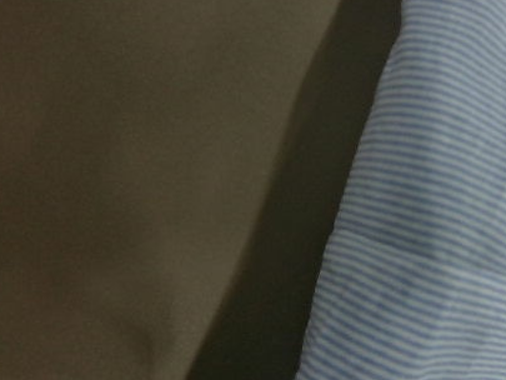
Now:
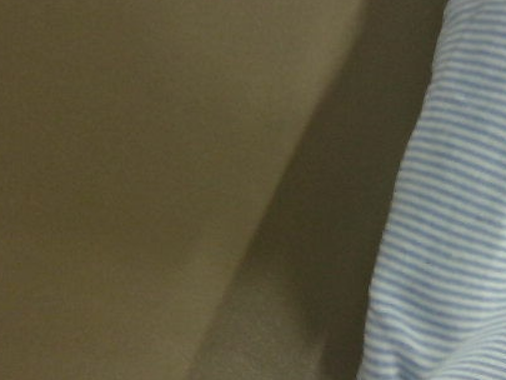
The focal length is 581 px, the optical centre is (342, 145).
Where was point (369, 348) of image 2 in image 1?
out of view
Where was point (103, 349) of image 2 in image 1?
out of view
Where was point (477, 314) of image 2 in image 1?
out of view
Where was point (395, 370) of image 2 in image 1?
out of view
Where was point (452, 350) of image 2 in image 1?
out of view
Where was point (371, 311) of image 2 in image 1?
out of view
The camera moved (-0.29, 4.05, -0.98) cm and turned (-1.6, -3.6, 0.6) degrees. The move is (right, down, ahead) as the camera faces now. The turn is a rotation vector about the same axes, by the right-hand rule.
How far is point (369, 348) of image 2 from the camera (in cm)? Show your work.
Match in image 1: out of view, so can't triangulate
Estimated depth ~ 15.5 cm
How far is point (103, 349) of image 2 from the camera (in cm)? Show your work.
Match in image 1: out of view, so can't triangulate
Estimated depth ~ 15.5 cm
